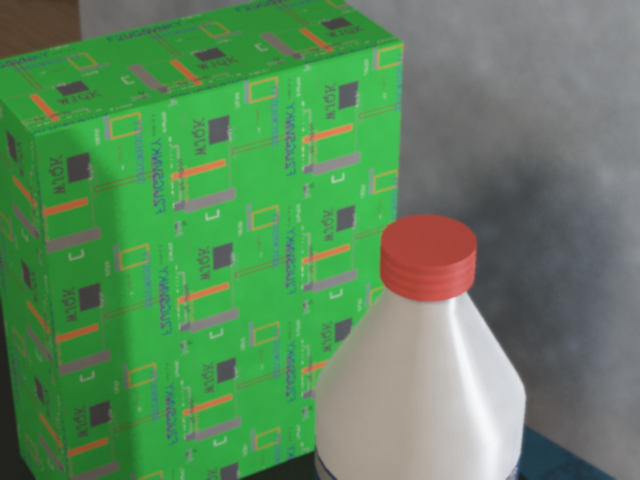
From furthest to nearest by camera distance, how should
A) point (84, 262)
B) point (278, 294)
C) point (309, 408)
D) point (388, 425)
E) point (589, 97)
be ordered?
point (589, 97) → point (309, 408) → point (278, 294) → point (84, 262) → point (388, 425)

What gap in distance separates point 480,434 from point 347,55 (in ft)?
0.583

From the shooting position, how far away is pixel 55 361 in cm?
60.9

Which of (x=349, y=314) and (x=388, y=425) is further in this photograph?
(x=349, y=314)

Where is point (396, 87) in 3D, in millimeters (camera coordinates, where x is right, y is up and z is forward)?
(31, 61, 628)

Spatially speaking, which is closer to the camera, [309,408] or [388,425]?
[388,425]

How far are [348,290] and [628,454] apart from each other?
2.369 ft

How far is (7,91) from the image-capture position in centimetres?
58.0

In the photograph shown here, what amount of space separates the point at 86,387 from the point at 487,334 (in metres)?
0.187

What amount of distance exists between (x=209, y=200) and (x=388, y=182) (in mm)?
84

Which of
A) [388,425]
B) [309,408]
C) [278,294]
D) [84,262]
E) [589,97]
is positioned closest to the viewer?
[388,425]

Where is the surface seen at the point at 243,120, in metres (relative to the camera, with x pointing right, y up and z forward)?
(-0.029, 0.045, 0.597)

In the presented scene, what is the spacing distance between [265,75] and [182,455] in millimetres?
174

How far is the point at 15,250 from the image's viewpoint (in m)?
0.616

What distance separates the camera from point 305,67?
1.968ft

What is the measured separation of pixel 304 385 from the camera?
0.683m

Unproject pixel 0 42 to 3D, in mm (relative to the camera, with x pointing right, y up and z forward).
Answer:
(-733, 453, 3597)

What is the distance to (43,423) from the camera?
65.2cm

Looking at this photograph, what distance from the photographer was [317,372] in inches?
26.92

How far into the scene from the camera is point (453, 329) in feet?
1.618

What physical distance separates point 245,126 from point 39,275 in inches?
3.80

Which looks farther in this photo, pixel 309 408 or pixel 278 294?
pixel 309 408

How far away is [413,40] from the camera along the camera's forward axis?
1.326 m
